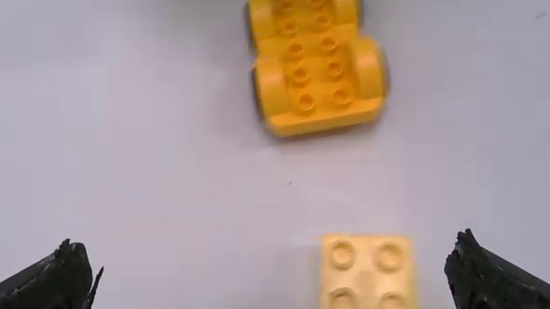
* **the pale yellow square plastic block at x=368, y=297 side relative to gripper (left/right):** right
